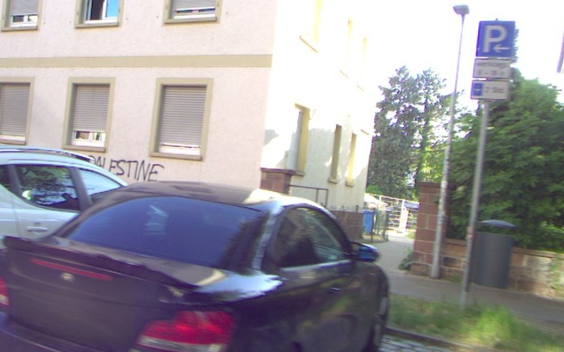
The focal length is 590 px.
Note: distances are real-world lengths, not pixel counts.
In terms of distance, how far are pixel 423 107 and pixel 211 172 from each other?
53936mm

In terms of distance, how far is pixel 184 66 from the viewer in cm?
1346

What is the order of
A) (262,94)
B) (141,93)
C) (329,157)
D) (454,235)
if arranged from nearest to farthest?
(454,235) → (262,94) → (141,93) → (329,157)

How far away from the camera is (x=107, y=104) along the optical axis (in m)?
14.4

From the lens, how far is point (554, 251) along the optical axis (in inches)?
427

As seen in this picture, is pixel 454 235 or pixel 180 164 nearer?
pixel 454 235

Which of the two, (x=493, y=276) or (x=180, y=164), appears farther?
(x=180, y=164)

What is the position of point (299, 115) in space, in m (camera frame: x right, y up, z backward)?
(0.36, 1.42, -14.92)

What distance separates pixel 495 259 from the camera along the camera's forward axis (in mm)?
7230

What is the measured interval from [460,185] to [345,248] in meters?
7.43

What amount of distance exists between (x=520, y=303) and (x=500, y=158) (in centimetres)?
249

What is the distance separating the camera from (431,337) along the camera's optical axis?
630 cm

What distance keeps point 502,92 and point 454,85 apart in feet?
12.5

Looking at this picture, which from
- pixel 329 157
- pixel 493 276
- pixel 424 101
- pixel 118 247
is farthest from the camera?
pixel 424 101

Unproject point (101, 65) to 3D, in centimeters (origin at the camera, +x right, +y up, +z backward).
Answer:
(-449, 268, -1432)

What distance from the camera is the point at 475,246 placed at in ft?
36.6

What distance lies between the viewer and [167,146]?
13.7m

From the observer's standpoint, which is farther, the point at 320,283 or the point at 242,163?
the point at 242,163

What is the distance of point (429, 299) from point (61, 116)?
10.1m

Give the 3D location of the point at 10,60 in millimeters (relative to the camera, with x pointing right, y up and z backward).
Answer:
(-7432, 3090, -15403)

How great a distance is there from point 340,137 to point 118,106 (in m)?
6.92

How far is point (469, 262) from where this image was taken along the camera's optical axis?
11.1 m

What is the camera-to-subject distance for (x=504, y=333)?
6833 millimetres
